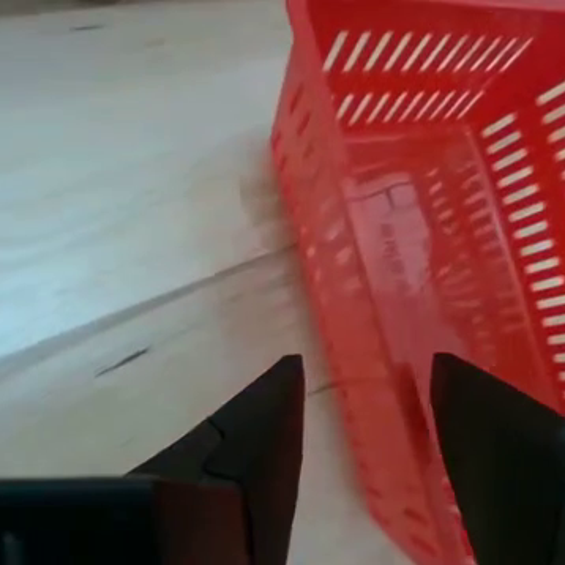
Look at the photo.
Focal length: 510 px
Is the claim 'the red basket at pixel (493, 253) is not on the left side of the photo' correct?
Yes
Sliding the red basket at pixel (493, 253) straight sideways out of the frame, which way is the longer trip, right or left?
Left
